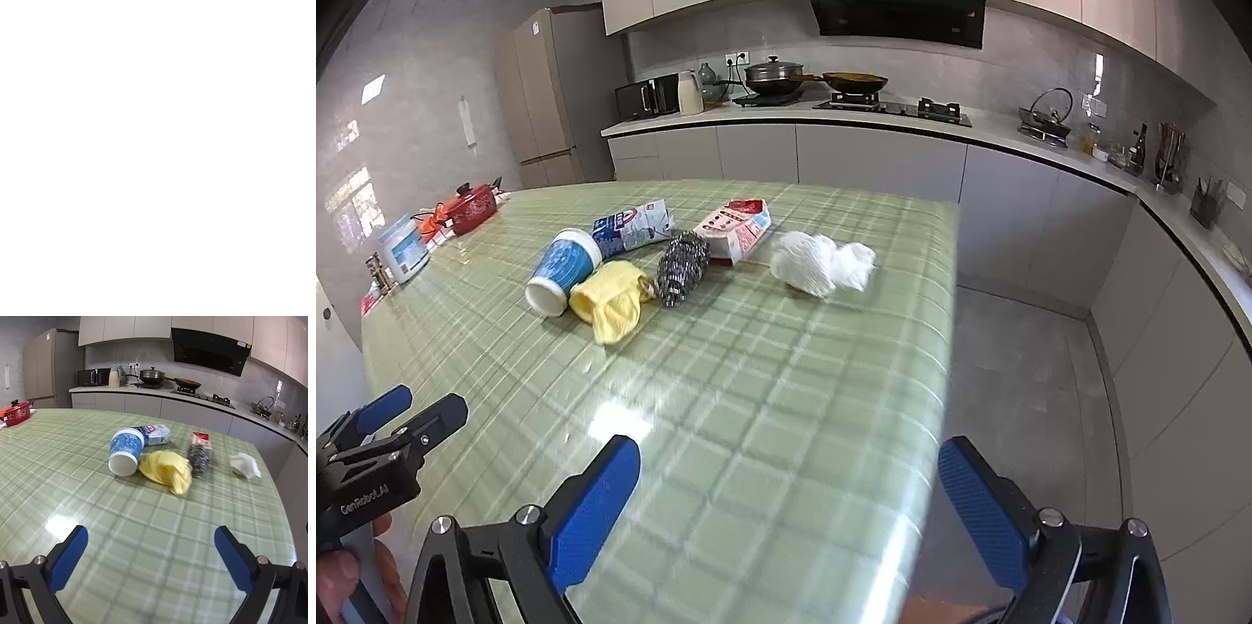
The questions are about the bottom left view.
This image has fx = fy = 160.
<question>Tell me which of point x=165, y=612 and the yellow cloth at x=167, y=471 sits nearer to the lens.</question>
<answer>point x=165, y=612</answer>
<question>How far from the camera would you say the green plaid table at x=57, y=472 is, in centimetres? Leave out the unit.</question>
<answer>28</answer>
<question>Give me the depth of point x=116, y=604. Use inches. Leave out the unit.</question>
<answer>5</answer>
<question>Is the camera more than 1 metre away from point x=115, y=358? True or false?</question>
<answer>True</answer>
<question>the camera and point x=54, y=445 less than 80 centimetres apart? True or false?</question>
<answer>True</answer>
